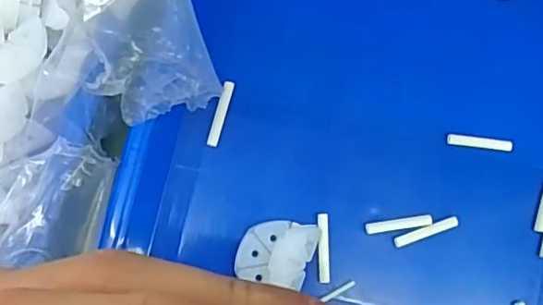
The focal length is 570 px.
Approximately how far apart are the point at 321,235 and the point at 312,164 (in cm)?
3.5

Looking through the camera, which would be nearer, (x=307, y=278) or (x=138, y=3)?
(x=138, y=3)

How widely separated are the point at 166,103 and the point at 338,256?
121 mm

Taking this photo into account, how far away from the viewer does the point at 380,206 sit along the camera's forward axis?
28.7 centimetres

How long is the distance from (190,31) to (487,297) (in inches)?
7.85

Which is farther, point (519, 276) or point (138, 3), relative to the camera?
point (519, 276)

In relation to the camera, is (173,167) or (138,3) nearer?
(138,3)

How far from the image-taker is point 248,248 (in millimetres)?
276

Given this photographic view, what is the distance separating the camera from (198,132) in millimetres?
286

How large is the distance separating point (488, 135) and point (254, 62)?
13.0 centimetres

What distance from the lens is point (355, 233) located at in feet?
0.94

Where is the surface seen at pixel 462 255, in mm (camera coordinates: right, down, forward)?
(97, 52, 291)

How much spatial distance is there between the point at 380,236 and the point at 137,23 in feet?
0.53

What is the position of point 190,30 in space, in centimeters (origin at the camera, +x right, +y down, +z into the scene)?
(-3.0, -4.5, 21.0)

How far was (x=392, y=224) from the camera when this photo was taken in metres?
0.29

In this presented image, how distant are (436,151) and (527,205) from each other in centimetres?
5.5

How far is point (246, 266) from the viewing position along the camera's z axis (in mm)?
275

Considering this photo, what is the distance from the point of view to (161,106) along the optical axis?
21.8 cm

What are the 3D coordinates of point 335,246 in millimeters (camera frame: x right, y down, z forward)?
(32, 47, 284)

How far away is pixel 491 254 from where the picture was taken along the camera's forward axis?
0.961 feet

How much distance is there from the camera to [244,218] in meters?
0.29
